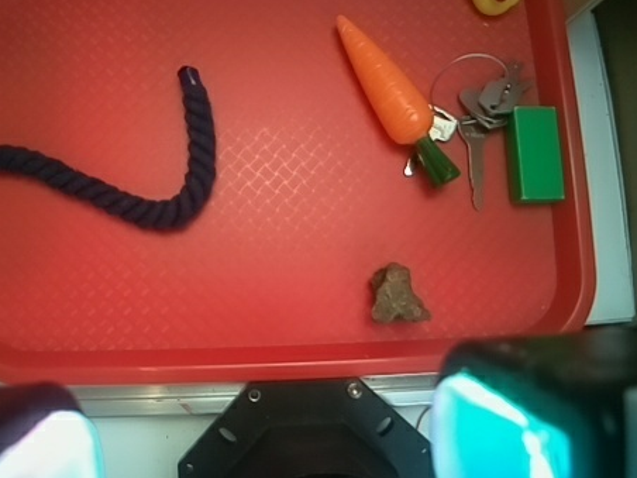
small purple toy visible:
no
the rock @ column 399, row 295 camera range (centimetres):
29
